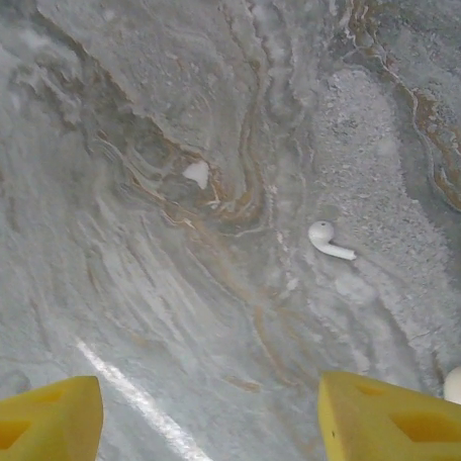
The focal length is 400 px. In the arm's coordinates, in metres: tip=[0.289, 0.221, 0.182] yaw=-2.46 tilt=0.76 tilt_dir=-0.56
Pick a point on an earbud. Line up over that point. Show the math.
Earbud: pixel (321, 232)
Spot straight below the gripper: (288, 361)
Error right in the picture ≈ 0.026 m
Error up in the picture ≈ 0.079 m
Picture right, in the arm's axes = (cos(yaw), sin(yaw)) = (cos(-2.46), sin(-2.46)) = (-0.777, -0.630)
Picture up, in the arm's axes = (-sin(yaw), cos(yaw)) = (0.630, -0.777)
Move = error right × picture right + error up × picture up = 0.026 × (-0.777, -0.630) + 0.079 × (0.630, -0.777) = (0.030, -0.078) m
Goal = tip + move = (0.289, 0.221) + (0.030, -0.078) = (0.319, 0.143) m
Distance to move = √(0.030² + (-0.078)²) = 0.084 m
Already lined up (within 0.02 m)? 0.084 ≥ 0.02, so no
